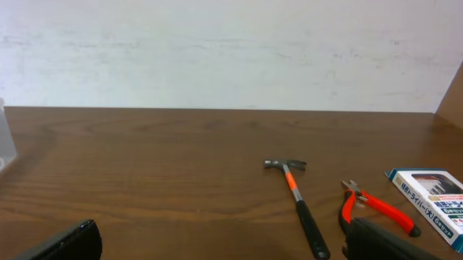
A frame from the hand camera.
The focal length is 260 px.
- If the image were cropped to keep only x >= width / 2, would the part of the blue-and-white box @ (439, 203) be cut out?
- no
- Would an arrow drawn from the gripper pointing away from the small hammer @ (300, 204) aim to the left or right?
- left
